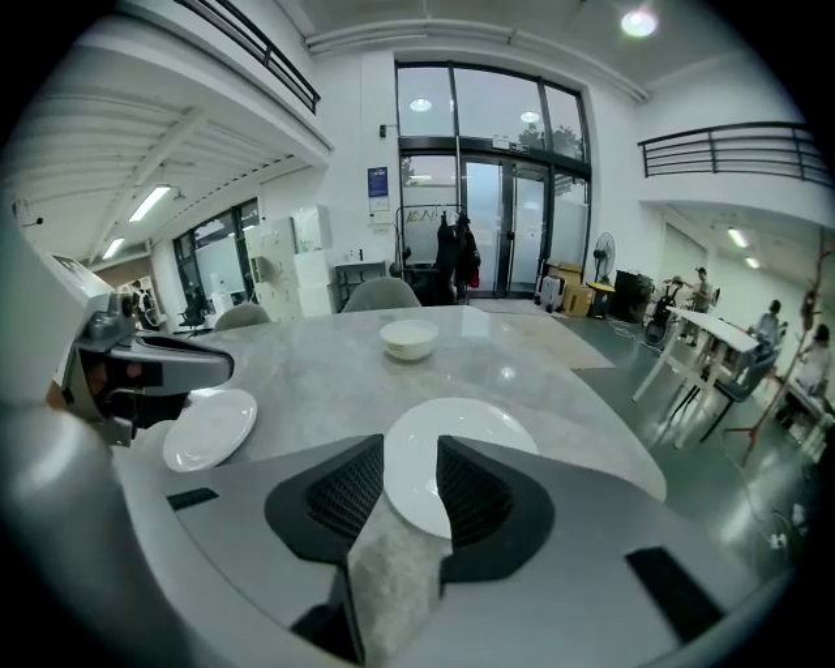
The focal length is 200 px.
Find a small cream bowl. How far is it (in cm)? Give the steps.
Pixel: (407, 339)
Endpoints: (382, 341), (435, 341)
Size in the image = 435 - 382 = 53 px
Physical size: about 8.3 cm
Distance = focal length * physical size / size in the image = 200 * 8.3 / 53 = 31.3 cm
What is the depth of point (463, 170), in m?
2.477
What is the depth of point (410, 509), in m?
0.130
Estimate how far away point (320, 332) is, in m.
0.476
